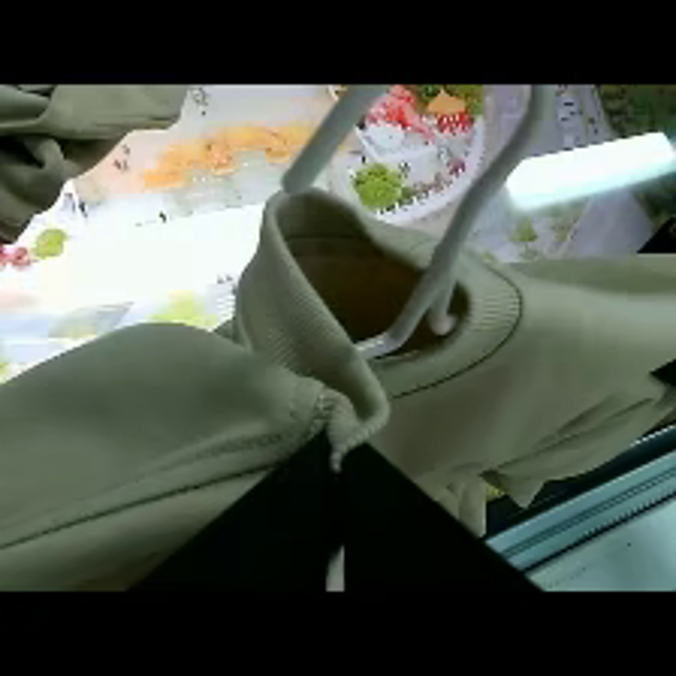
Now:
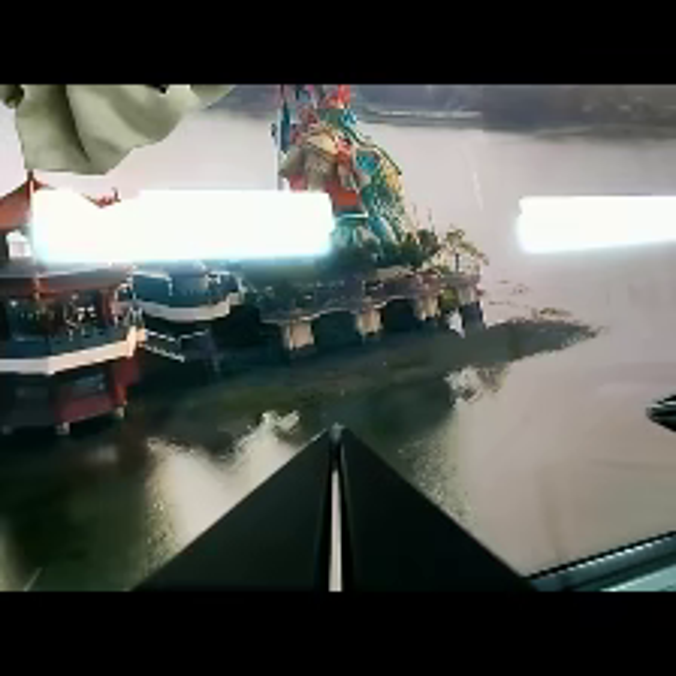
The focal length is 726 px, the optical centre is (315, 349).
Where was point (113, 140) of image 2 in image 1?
[12, 216]
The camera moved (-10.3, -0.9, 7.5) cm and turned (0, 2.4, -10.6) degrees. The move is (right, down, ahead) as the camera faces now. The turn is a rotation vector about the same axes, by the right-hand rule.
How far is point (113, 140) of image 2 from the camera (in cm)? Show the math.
In image 1: (12, 216)
Lens distortion: small
Corrected for the turn = (12, 216) rotated by (0, -2.4, 10.6) degrees = (6, 156)
Disparity in x = 6 - 113 = -107 px
Pixels from centre = 6 - 315 = -309 px
Depth = (focal length * move right - pixels from centre * move ahead) / disparity = (726 * (-10.3) - (-309) * 7.5) / (-107) = (-7477.8 - (-2317.5)) / (-107) = -5160.3 / (-107) = 48.2 cm
